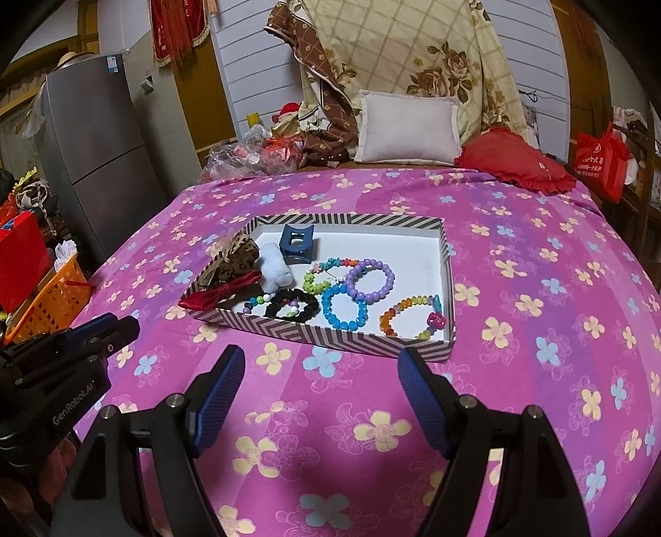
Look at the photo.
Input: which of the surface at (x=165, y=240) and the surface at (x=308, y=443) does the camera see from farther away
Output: the surface at (x=165, y=240)
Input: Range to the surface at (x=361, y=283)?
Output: 31.8 cm
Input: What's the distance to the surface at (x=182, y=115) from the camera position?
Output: 116.5 cm
